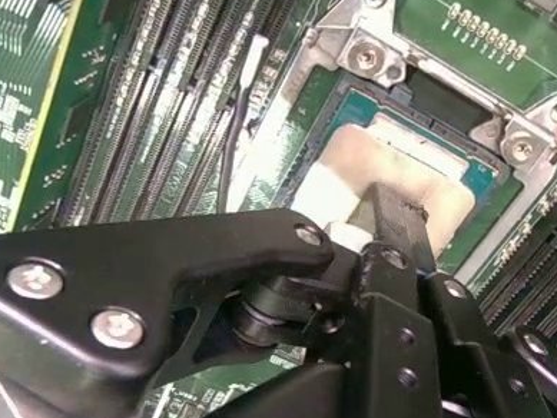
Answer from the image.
- Please determine how far apart the spot at <132, 335> and the spot at <501, 241> are. I need it in cm. Leave out the unit.
= 12.1
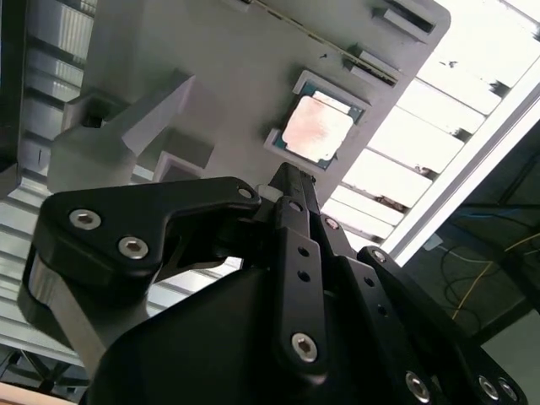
- Please determine how far apart the spot at <30, 320> and the spot at <143, 91> are. I need it in cm. Leave out the unit.
= 20.7
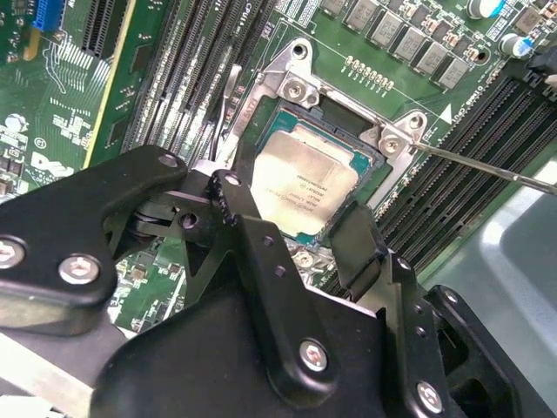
- Please determine how far apart the spot at <204, 115> and the spot at <489, 151> are. I need it in cm. Leave out the unit.
= 12.4
